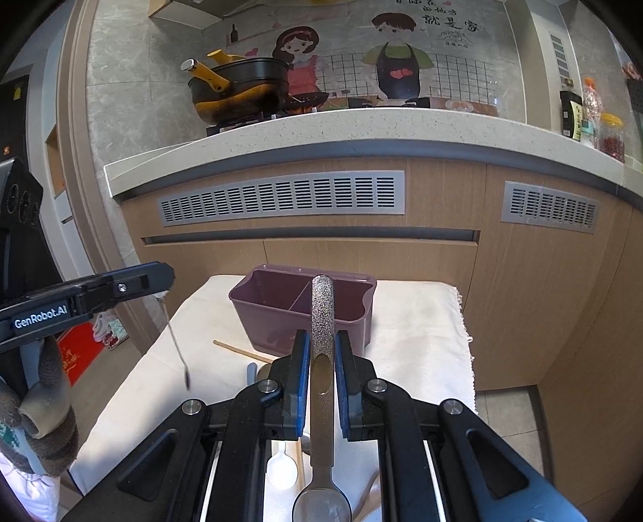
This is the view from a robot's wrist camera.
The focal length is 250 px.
Prompt: I'm trying to tell which is farther from the camera, the glitter-handled spoon near (x=322, y=318) or pixel (x=276, y=412).
Response: For the glitter-handled spoon near (x=322, y=318) versus pixel (x=276, y=412), the deeper object is the glitter-handled spoon near (x=322, y=318).

Prompt: Could you estimate how far pixel (x=422, y=306) is from the camera? No need to be exact.
Response: The distance from the camera to pixel (x=422, y=306) is 40 cm.

Prompt: Between pixel (x=276, y=412) and the glitter-handled spoon near (x=322, y=318), how far is it? No need to be exact.
Response: The 3D distance between the glitter-handled spoon near (x=322, y=318) and pixel (x=276, y=412) comes to 6 cm.

Prompt: How far does pixel (x=239, y=404) lie from the point of view of this shot? No need to be exact.
Response: Looking through the camera, pixel (x=239, y=404) is about 7 cm away.

